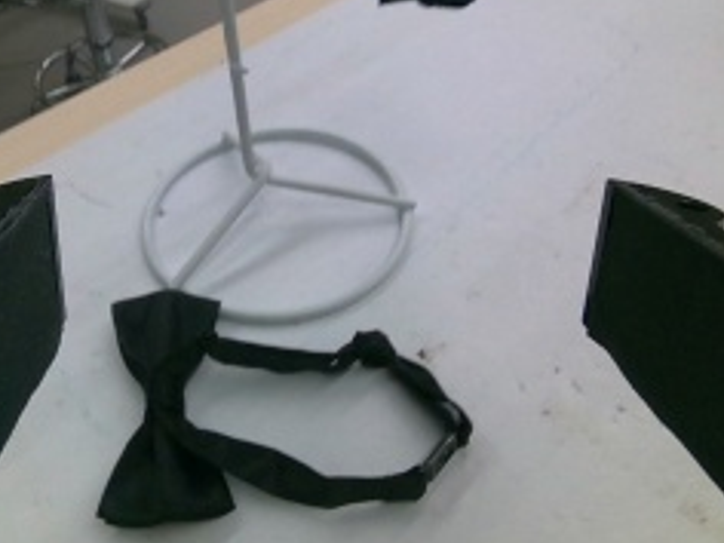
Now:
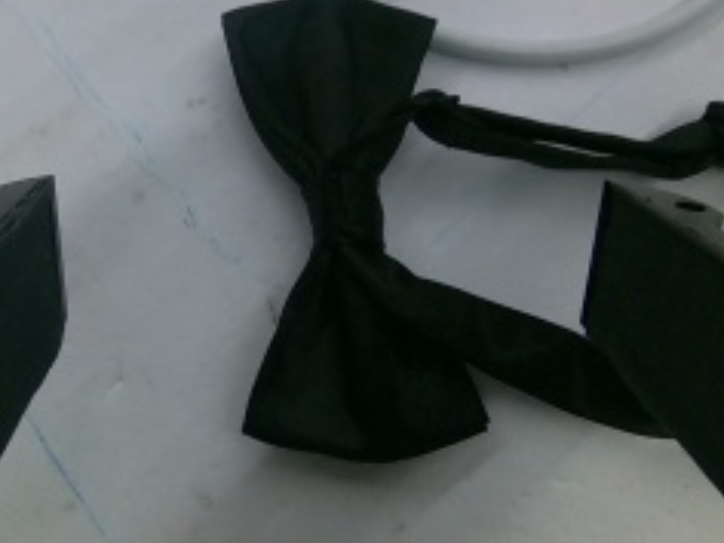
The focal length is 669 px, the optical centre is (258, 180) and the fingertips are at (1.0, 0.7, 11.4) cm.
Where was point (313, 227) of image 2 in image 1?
[145, 404]
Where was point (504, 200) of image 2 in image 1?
[257, 394]
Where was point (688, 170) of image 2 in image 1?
[345, 367]
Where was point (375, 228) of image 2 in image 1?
[177, 402]
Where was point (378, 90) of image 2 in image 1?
[187, 335]
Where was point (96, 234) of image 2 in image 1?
[34, 423]
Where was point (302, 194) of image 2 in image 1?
[143, 390]
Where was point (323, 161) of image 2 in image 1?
[151, 367]
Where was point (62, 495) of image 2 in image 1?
out of view
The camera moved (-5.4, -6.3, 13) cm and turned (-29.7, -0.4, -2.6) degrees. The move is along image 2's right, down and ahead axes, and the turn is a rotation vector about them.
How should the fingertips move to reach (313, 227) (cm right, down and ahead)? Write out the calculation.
Match in image 1: (145, 404)
Lens distortion: small
With the camera's turn undone = (145, 404) rotated by (29.7, 0.4, 2.6) degrees = (152, 43)
Disparity in y = 43 − 227 = -184 px
Pixels from centre = 43 − 180 = -137 px
Depth = (focal length × move down − pixels from centre × move ahead) ÷ disparity = (669 × (-6.3) − (-137) × 13) ÷ (-184) = (-4214.7 − (-1781)) ÷ (-184) = -2433.7 ÷ (-184) = 13.2 cm
Right of the camera = (x − centre x) × depth ÷ focal length = (313 − 258) × 13.2 ÷ 669 = 1.1 cm
Down from the camera = (y − centre y) × depth ÷ focal length = (227 − 180) × 13.2 ÷ 669 = 0.9 cm
From the fingertips = (right, down, depth) − fingertips = (1.1, 0.9, 13.2) − (1.0, 0.7, 11.4) = (0.1, 0.2, 1.8) cm
Between the fingers? no
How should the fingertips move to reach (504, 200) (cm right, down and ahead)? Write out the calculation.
Match in image 1: (257, 394)
Lens distortion: small
With the camera's turn undone = (257, 394) rotated by (29.7, 0.4, 2.6) degrees = (260, 38)
Disparity in x = 260 − 504 = -244 px
Pixels from centre = 260 − 258 = 2 px
Depth = (focal length × move right − pixels from centre × move ahead) ÷ disparity = (669 × (-5.4) − 2 × 13) ÷ (-244) = (-3612.6 − 26) ÷ (-244) = -3638.6 ÷ (-244) = 14.9 cm
Right of the camera = (x − centre x) × depth ÷ focal length = (504 − 258) × 14.9 ÷ 669 = 5.5 cm
Down from the camera = (y − centre y) × depth ÷ focal length = (200 − 180) × 14.9 ÷ 669 = 0.4 cm
From the fingertips = (right, down, depth) − fingertips = (5.5, 0.4, 14.9) − (1.0, 0.7, 11.4) = (4.5, -0.3, 3.5) cm
Between the fingers? no
